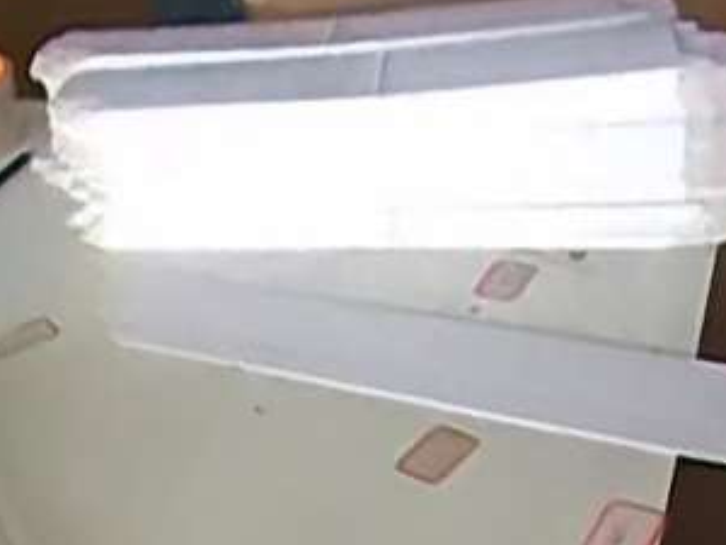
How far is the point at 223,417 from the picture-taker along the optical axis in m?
0.62

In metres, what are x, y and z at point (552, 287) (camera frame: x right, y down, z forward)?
(0.094, 0.007, 0.710)

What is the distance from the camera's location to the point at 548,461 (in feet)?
1.90

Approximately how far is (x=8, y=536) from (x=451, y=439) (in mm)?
185

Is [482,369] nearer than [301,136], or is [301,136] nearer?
[482,369]

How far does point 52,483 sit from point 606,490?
8.99 inches

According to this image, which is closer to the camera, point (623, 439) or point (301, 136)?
point (623, 439)

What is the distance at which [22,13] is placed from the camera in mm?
1873

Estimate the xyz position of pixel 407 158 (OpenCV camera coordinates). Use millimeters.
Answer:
(21, -55, 680)

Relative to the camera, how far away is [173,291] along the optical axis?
709mm

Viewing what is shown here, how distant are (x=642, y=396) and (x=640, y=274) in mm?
136

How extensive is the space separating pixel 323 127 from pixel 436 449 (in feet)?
0.59

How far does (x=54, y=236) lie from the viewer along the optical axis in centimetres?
77.4

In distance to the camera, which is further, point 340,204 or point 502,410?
point 340,204

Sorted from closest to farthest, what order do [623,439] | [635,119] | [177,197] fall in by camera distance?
[623,439]
[635,119]
[177,197]

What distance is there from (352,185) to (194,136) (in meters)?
0.08

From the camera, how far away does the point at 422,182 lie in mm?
693

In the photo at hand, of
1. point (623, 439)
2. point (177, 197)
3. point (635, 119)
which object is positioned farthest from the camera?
point (177, 197)

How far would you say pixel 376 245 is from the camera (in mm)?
748

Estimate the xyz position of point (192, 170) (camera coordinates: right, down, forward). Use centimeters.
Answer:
(-8.9, -5.3, 73.7)

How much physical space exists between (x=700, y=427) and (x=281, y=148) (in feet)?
0.83

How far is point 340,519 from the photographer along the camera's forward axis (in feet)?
1.83

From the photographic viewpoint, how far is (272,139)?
0.70 meters
